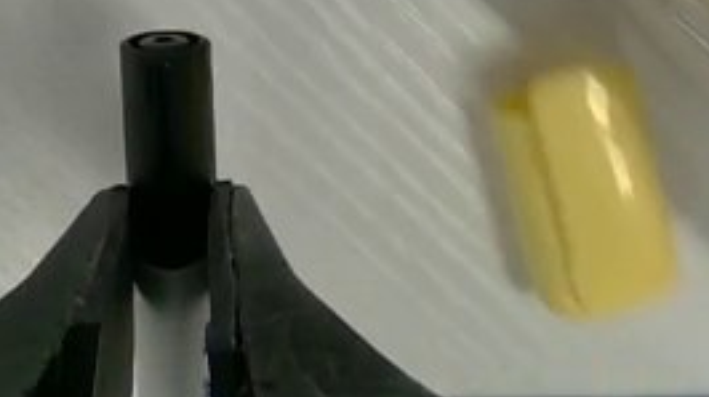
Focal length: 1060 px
**Estimate how far from the lens the yellow eraser is. I need it in cm.**
16.2 centimetres.

**the yellow eraser how wide
I need it in cm.**
2.3 centimetres.

